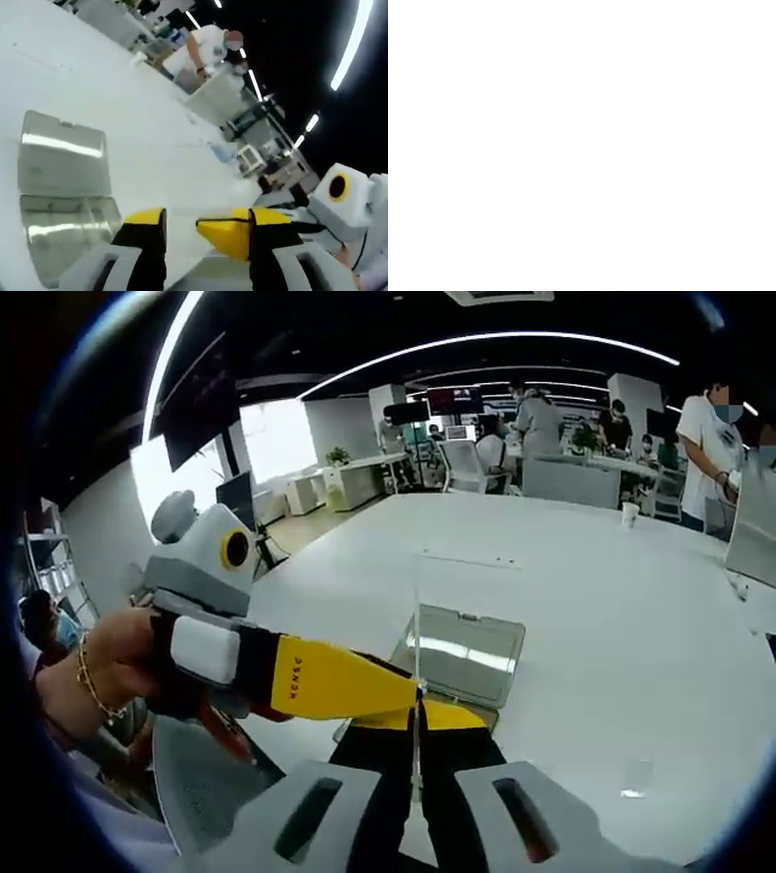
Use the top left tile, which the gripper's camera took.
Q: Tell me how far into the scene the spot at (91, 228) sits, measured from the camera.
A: around 20.7 cm
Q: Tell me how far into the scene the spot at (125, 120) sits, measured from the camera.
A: around 48.2 cm
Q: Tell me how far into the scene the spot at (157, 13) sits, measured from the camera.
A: around 377.5 cm
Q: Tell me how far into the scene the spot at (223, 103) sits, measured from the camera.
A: around 139.3 cm
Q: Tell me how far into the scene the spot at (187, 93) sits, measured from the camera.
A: around 160.8 cm
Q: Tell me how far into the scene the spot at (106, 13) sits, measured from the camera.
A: around 66.8 cm
